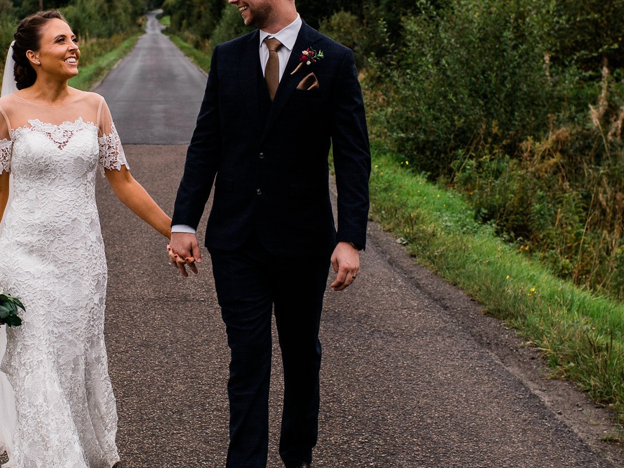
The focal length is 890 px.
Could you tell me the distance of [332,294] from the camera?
7.11 meters

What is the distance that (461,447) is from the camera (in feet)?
14.3

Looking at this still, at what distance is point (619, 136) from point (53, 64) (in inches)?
477

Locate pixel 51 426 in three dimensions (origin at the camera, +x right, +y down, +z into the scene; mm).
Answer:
(-1033, 761, 3468)

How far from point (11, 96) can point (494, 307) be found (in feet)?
13.5

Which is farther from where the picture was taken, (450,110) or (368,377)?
(450,110)

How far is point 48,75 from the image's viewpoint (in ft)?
12.2

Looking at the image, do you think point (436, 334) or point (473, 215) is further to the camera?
point (473, 215)

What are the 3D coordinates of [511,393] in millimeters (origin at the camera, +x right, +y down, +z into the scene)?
(1072, 860, 5133)

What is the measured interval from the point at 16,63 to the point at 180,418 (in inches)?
77.7

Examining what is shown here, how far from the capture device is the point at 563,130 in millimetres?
12378

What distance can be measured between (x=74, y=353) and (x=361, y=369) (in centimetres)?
219

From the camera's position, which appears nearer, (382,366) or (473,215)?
(382,366)

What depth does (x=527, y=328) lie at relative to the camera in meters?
6.25

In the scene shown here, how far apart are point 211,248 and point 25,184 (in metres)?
0.93

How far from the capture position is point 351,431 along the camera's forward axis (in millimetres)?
4519

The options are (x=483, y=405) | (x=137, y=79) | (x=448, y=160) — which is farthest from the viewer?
(x=137, y=79)

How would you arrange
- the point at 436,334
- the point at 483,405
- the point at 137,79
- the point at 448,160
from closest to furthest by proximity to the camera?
the point at 483,405 → the point at 436,334 → the point at 448,160 → the point at 137,79

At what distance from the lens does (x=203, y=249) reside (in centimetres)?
883

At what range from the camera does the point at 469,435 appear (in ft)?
14.8

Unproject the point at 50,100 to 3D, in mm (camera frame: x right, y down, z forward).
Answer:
(-1158, -590, 3791)

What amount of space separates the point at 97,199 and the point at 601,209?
6.40m

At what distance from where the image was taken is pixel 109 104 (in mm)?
21994
